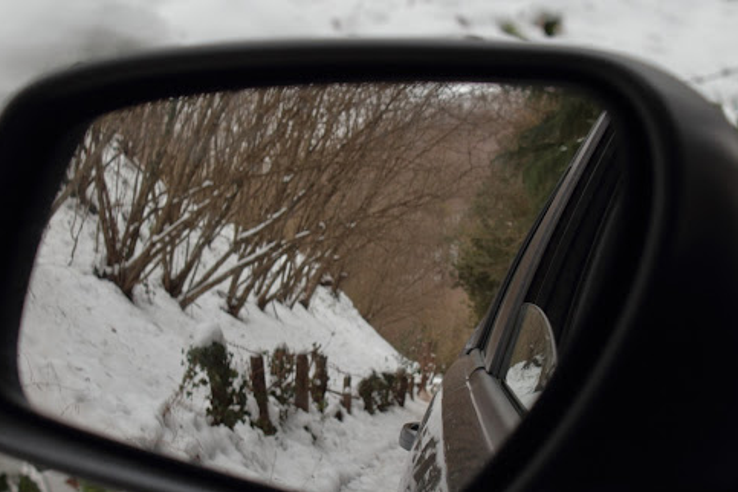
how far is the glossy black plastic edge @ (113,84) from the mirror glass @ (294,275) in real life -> The distance is about 8.0 cm.
